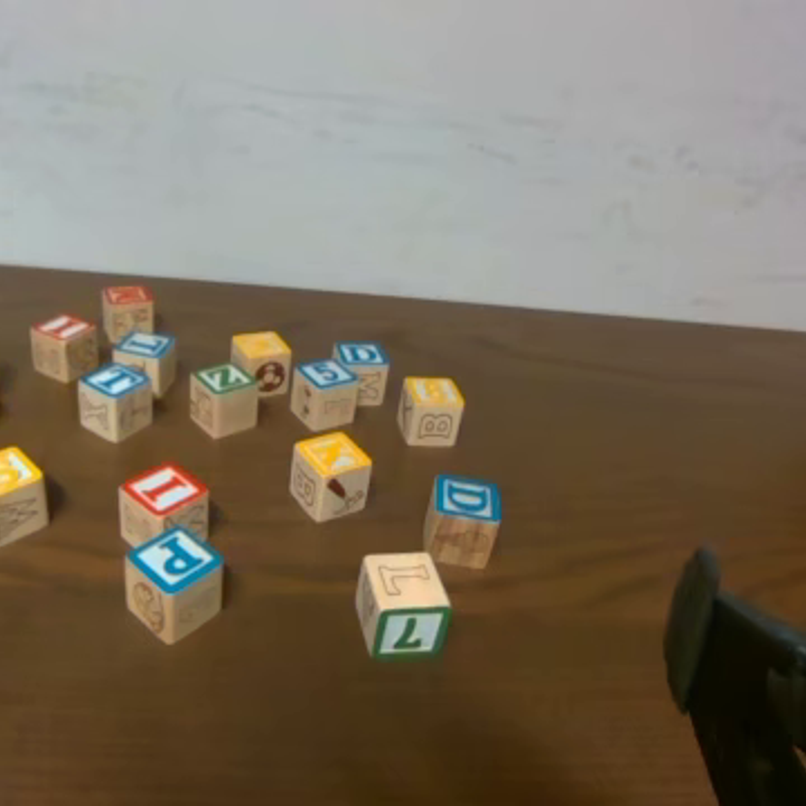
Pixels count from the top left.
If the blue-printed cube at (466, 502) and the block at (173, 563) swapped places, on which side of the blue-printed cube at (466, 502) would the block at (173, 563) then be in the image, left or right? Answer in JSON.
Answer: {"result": "right"}
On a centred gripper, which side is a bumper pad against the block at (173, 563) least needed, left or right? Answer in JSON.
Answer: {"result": "right"}
